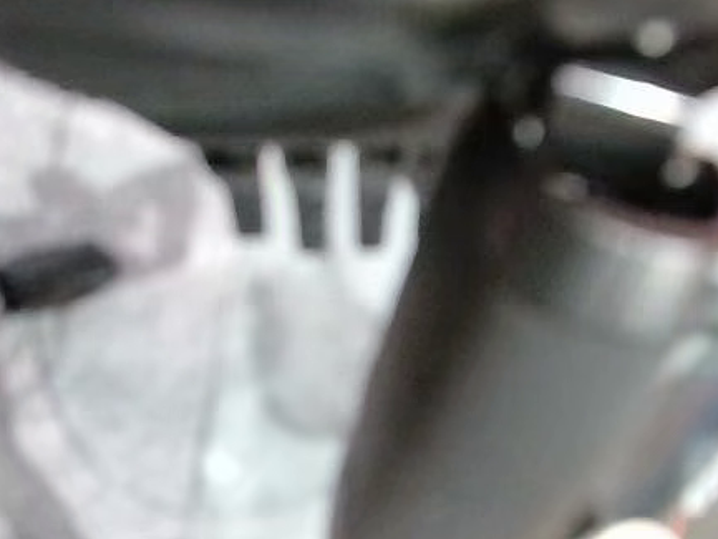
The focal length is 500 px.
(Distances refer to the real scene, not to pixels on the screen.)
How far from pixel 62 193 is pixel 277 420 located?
35.1 cm

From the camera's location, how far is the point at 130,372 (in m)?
0.542

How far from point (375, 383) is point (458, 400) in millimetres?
19

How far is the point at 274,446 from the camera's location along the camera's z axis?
2.008 feet

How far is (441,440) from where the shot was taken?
6.6cm

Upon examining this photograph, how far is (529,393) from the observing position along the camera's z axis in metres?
0.057

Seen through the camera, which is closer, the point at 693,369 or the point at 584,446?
the point at 584,446

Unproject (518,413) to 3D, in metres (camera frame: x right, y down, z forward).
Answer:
(0.019, 0.017, 0.059)

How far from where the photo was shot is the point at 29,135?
507 mm

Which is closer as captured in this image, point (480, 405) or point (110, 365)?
point (480, 405)

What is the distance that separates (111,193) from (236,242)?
0.141 meters

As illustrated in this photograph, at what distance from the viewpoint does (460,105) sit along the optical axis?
0.205ft

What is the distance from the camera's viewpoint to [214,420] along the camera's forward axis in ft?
1.903

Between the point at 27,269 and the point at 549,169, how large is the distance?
1.784 ft

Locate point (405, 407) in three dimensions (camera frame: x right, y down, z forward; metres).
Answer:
(0.007, 0.020, 0.070)

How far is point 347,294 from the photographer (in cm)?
65.9

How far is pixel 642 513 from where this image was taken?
444 mm

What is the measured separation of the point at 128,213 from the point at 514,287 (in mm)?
565

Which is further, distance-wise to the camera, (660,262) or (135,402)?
(135,402)

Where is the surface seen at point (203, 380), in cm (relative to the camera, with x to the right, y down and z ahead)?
(-18.2, 13.0, 57.6)

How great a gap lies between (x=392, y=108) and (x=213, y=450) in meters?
0.593
